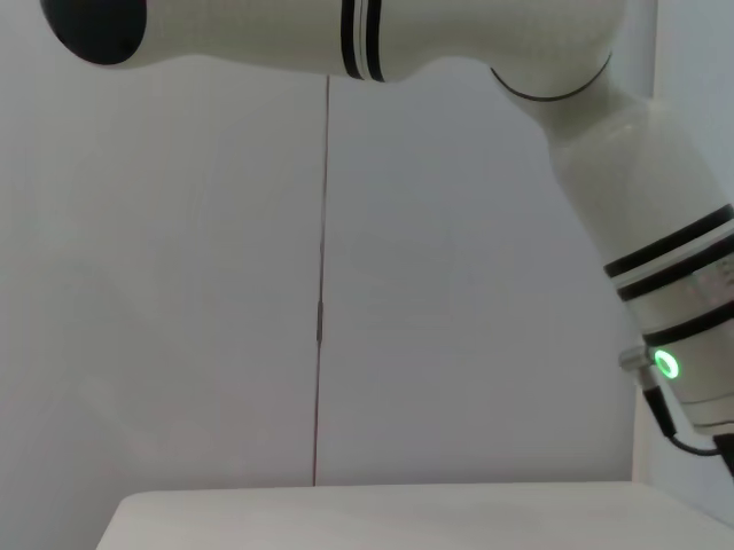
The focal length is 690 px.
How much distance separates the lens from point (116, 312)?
72.4 cm

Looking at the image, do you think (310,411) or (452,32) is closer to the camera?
(452,32)

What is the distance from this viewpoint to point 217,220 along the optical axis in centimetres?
73.8

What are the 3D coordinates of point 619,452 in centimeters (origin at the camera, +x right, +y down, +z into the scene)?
(28.7, 20.5, 82.0)

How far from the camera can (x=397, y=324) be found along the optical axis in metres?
0.77

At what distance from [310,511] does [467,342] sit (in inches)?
9.85

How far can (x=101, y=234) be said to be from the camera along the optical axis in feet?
2.36

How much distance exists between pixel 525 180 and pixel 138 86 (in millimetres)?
428

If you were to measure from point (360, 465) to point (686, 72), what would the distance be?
0.56 meters

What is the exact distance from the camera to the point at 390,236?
76.9 centimetres

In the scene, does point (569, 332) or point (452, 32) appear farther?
point (569, 332)

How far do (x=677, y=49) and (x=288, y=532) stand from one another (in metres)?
0.65

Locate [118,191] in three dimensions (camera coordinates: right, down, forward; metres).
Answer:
(-0.264, -0.088, 0.720)

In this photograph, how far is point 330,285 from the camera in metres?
0.76

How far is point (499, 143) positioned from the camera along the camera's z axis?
30.83 inches

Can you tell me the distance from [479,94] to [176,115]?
12.96 inches

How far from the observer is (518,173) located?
788 mm

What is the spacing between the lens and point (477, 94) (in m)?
0.78

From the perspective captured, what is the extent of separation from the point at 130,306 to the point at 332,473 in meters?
0.28

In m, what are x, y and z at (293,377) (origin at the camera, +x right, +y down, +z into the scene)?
(-0.089, 0.110, 0.758)

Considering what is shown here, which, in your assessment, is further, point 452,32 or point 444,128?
point 444,128
